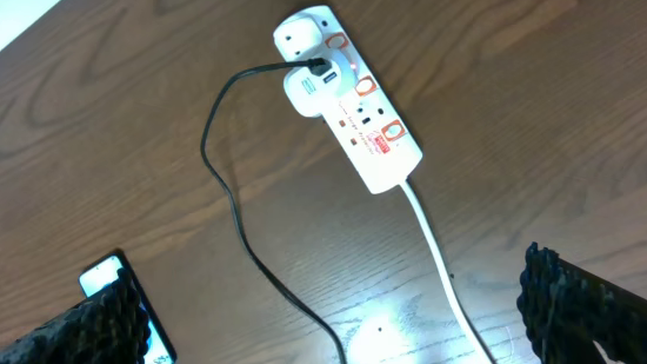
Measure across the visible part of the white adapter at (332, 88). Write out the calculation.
True span ≈ 20.2 cm
Opposite edges: (287, 19), (395, 185)
Apparent span = √((395 - 287)² + (185 - 19)²) = 198 px
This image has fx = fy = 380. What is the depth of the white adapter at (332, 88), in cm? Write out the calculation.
Distance = focal length · true span / apparent span = 380 · 20.2 / 198 = 38.8 cm
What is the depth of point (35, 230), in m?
0.512
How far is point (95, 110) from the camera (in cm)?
48.3
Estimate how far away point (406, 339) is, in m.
0.415
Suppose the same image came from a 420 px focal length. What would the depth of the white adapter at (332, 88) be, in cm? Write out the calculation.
Distance = focal length · true span / apparent span = 420 · 20.2 / 198 = 42.8 cm
